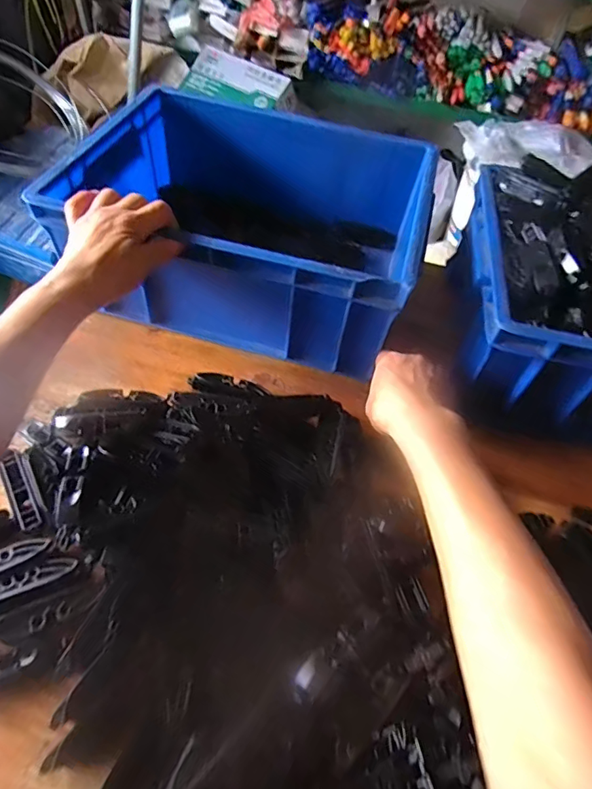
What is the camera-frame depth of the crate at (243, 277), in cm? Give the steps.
Edge pixels: (24, 191), (412, 290)
Real size across the view ≈ 43.7 cm
Size in pixels = sqrt((412 - 24)^2 + (290 - 191)^2) = 400 px
Focal length ≈ 490 px
Distance from the camera = focal length * real size / size in pixels = 490 * 43.7 / 400 = 53.5 cm
